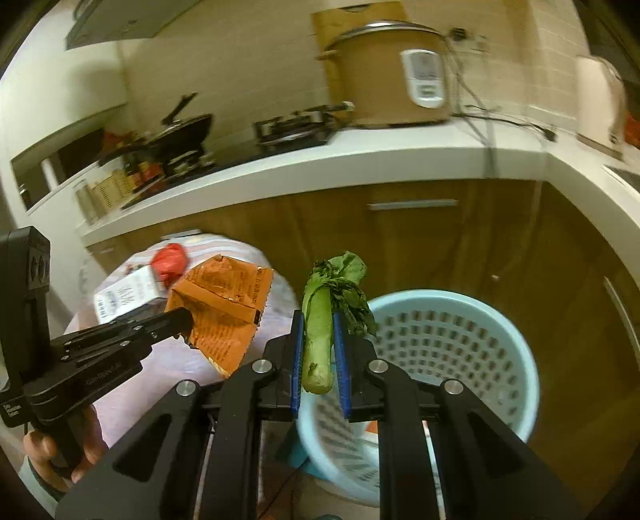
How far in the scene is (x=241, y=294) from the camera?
163 mm

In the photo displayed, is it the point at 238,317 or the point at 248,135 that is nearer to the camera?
the point at 238,317

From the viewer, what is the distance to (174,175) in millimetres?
678

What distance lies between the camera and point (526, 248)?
350 millimetres

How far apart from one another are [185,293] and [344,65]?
0.518m

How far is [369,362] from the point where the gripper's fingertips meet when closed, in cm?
5.3

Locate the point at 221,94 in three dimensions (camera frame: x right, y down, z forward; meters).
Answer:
(-0.407, -0.690, 0.797)

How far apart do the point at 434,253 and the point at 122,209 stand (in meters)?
0.904

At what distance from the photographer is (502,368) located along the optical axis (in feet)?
0.749

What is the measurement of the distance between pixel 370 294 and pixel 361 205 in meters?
0.211

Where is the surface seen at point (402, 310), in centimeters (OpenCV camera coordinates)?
(11.4, 6.8, 32.1)

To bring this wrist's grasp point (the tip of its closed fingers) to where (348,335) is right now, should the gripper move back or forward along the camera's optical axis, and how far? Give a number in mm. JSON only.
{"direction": "back", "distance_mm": 33}

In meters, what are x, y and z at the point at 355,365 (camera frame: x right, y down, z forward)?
(0.012, 0.037, 0.080)

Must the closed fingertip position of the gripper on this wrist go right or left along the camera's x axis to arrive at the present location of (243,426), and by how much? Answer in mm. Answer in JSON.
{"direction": "left", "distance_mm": 22}

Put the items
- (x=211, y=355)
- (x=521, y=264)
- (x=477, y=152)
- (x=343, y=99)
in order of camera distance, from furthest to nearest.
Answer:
(x=343, y=99) > (x=521, y=264) > (x=477, y=152) > (x=211, y=355)

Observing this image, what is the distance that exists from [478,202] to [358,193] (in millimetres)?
199

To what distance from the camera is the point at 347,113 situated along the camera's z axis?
0.484 m

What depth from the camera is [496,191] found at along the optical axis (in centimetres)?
30.6

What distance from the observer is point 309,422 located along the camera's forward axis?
0.212m

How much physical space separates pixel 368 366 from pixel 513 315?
577mm

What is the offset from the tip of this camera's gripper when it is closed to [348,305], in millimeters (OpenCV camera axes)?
(15, -12, 4)

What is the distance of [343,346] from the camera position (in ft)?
0.294

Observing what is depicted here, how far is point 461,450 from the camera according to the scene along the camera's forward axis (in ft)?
0.136

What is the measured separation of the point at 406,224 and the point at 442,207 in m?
0.069

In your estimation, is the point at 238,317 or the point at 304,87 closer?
the point at 238,317

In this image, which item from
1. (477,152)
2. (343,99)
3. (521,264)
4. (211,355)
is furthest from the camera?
(343,99)

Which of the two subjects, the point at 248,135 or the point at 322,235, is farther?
the point at 248,135
